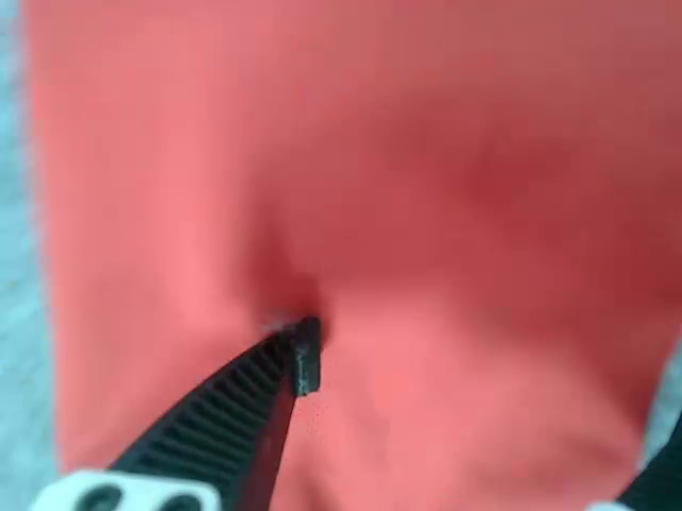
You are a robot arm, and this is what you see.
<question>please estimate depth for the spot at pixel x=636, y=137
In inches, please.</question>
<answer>About 4.3 inches from the camera.</answer>
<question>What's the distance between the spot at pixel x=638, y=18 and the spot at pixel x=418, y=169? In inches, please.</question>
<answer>Somewhere around 2.2 inches.</answer>
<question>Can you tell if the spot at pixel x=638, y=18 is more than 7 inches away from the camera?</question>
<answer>no</answer>
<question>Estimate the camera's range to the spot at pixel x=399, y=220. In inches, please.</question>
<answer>4.6 inches from the camera.</answer>
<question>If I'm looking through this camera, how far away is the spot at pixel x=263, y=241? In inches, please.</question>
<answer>I'd estimate 4.8 inches.</answer>
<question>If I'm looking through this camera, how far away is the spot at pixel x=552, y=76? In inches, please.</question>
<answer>Maybe 4.2 inches.</answer>
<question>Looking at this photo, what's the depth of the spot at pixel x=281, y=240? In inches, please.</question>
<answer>Roughly 4.8 inches from the viewpoint.</answer>
